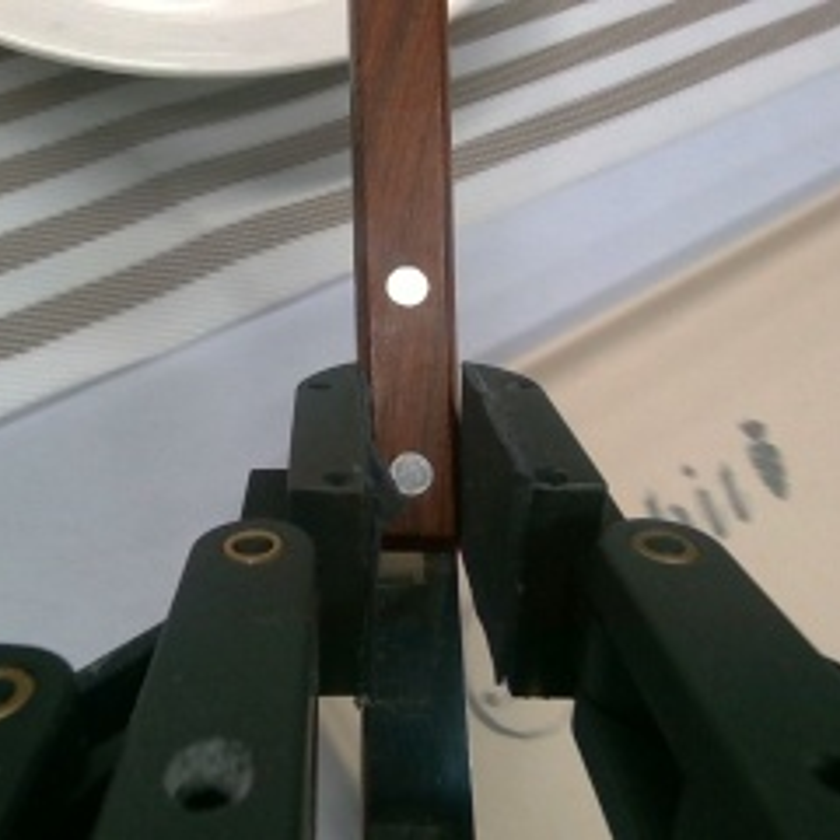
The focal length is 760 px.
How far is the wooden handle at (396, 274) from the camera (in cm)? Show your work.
Actual size ≈ 1.2 cm
Edges: (359, 275), (450, 273)
Size in pixels = √((450 - 359)² + (275 - 273)²) = 91 px
Distance = focal length · actual size / size in pixels = 760 · 1.2 / 91 = 10.0 cm
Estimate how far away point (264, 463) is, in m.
0.17
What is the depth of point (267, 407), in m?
0.18
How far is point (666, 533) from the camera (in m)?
0.08
